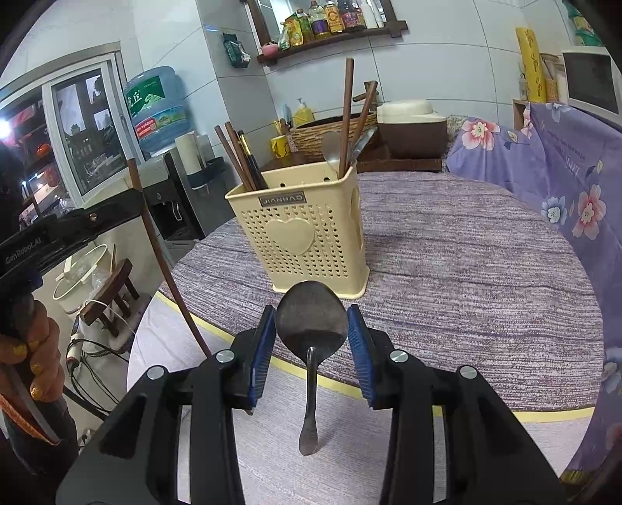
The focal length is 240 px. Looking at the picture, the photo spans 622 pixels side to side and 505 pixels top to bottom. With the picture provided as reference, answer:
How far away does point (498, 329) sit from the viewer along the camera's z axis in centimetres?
18.7

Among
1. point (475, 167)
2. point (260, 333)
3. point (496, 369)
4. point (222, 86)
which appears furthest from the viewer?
point (222, 86)

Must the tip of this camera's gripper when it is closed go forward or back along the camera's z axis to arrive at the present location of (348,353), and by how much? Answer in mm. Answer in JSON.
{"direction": "forward", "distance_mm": 102}

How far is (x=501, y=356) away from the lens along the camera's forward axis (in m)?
0.162

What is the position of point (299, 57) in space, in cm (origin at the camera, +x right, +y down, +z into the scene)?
(-6.5, -99.8, 93.7)

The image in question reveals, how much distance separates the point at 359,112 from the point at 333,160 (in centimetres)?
100.8

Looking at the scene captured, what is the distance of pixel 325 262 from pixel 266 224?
79 millimetres

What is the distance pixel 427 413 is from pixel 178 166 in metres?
1.036

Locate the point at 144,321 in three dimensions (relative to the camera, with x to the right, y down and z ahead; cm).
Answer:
(-31.0, 13.2, 35.0)

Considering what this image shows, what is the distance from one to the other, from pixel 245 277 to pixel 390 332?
0.249 m

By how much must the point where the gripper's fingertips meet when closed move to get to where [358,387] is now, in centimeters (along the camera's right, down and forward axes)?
(4.3, 9.3, 6.7)

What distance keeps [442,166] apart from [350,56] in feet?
2.429

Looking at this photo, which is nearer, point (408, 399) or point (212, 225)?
point (408, 399)

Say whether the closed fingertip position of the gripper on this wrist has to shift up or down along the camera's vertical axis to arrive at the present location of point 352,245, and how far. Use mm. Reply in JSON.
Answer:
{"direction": "up", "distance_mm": 42}

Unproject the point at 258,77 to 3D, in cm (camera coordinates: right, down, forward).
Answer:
(-28.2, -91.5, 99.7)

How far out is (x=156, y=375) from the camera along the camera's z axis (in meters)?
0.060

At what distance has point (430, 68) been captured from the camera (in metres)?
0.766

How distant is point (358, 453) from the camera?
0.468 feet

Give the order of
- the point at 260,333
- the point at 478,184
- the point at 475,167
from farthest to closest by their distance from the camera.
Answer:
the point at 475,167
the point at 478,184
the point at 260,333

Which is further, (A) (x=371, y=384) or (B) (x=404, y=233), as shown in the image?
(B) (x=404, y=233)

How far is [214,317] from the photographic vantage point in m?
0.324

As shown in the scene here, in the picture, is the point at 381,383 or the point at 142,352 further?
the point at 142,352

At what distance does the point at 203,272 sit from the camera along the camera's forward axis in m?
0.430

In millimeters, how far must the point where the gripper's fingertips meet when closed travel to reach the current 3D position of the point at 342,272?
148

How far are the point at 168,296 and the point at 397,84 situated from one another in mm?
1222

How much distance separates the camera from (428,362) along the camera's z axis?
0.195 m

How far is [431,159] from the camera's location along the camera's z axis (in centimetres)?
65.3
